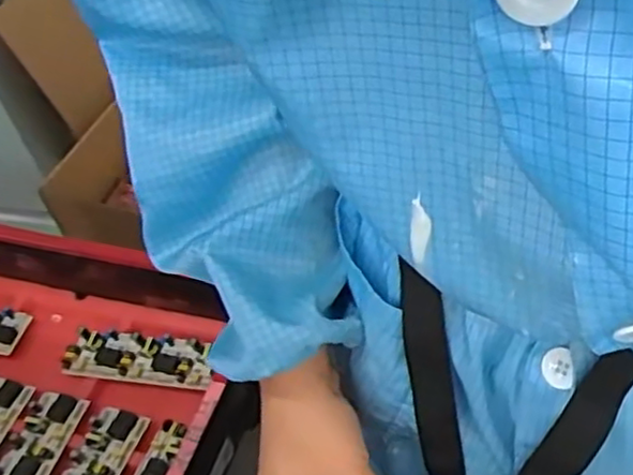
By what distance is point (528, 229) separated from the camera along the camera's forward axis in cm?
24.2

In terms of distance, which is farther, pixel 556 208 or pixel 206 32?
pixel 206 32

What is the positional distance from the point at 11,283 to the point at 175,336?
0.994ft

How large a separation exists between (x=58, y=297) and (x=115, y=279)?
0.116m

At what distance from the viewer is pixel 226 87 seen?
39.3 centimetres

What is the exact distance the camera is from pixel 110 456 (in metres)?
0.859

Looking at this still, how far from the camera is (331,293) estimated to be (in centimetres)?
40.3

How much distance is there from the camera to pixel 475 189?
24.9cm

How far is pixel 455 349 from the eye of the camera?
36.1 cm

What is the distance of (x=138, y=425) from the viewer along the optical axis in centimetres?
87.5

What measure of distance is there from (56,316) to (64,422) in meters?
0.194

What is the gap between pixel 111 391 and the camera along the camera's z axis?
924 mm

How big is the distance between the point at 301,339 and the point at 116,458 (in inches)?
23.05

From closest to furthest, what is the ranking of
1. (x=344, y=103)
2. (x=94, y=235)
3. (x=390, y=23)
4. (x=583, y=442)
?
(x=390, y=23) < (x=344, y=103) < (x=583, y=442) < (x=94, y=235)

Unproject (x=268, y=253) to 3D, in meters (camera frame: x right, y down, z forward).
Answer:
(-0.026, 0.009, 0.388)

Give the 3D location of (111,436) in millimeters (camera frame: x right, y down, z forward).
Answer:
(-243, 239, 874)

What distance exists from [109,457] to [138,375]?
10.8 centimetres

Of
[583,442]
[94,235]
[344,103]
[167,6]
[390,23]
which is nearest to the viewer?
[390,23]

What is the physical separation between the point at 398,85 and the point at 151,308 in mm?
807

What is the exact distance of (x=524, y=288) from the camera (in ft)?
0.869

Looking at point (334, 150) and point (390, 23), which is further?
point (334, 150)

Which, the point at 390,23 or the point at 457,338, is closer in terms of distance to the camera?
the point at 390,23

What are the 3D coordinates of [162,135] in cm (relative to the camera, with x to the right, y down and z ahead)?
(-8.3, -5.5, 38.8)
